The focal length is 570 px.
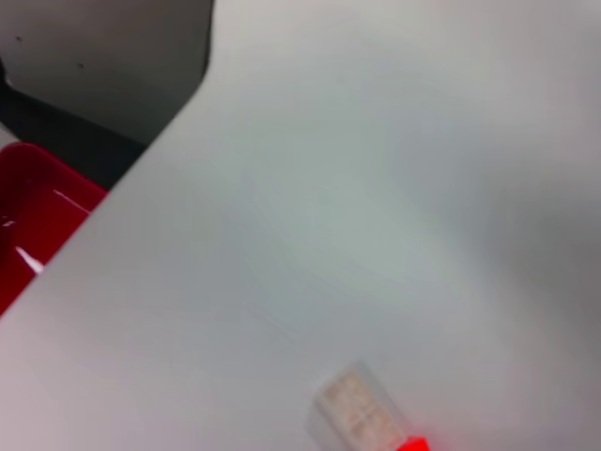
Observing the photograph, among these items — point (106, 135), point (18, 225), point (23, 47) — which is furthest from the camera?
point (106, 135)

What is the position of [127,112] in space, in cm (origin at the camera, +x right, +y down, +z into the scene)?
(-27.3, -17.7, 87.4)

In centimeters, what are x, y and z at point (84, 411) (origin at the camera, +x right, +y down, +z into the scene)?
(-7.3, 6.0, 18.8)

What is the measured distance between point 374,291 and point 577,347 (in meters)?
0.088

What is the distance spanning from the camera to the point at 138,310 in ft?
0.663

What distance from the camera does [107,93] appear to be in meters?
0.847

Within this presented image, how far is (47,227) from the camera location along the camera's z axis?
0.685 metres

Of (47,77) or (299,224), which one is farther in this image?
(47,77)

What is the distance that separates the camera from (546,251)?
0.806 feet

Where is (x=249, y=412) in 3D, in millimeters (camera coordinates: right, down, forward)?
(-20, 64, 199)

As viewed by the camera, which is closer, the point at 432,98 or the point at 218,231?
the point at 218,231

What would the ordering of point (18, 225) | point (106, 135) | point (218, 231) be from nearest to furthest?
point (218, 231)
point (18, 225)
point (106, 135)

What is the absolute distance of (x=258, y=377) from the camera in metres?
0.203

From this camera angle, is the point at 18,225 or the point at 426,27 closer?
the point at 426,27

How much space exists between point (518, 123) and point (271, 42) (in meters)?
0.119

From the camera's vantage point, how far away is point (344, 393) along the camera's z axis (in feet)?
0.654

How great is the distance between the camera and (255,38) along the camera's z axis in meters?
0.251

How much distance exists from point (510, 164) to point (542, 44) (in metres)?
0.073

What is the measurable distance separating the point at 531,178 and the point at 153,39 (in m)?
0.564

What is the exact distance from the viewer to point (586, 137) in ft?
0.887

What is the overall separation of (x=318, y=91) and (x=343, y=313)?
0.320 feet

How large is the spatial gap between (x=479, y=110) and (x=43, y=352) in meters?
0.205

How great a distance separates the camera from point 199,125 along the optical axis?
231 millimetres
